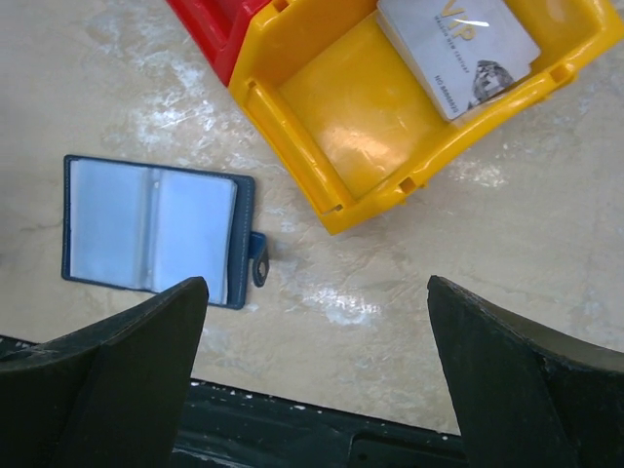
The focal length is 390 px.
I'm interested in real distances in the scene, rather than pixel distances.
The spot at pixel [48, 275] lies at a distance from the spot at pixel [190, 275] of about 5.4in.
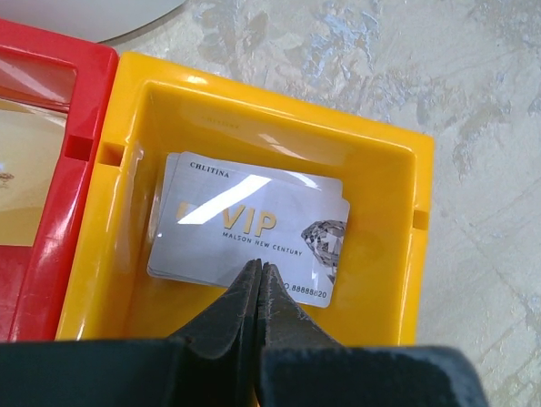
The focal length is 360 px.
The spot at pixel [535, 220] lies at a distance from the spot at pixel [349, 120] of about 7.9in.
